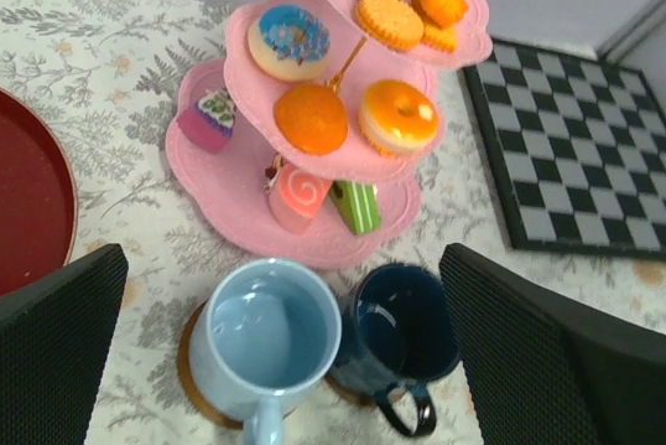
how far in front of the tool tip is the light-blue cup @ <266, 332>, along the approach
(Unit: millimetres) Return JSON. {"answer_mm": 101}
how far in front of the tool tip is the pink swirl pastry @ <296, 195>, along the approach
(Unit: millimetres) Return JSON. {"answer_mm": 215}
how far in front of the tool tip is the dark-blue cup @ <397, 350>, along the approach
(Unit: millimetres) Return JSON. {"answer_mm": 98}
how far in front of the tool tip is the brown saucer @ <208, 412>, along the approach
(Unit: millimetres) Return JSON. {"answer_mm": 40}
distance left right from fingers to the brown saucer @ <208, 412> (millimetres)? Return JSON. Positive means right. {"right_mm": -60}
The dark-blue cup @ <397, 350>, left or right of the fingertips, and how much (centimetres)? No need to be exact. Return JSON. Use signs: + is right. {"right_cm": 9}
